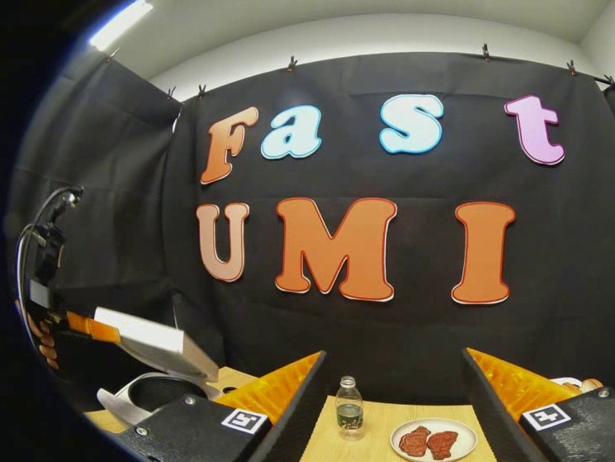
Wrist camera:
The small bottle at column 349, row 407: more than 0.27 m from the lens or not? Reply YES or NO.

YES.

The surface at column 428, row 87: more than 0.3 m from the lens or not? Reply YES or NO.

YES.

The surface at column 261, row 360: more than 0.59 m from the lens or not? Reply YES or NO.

YES.

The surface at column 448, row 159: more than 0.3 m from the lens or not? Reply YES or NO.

YES.

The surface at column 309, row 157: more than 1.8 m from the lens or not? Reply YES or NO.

NO.

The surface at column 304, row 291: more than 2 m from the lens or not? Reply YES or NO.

NO.

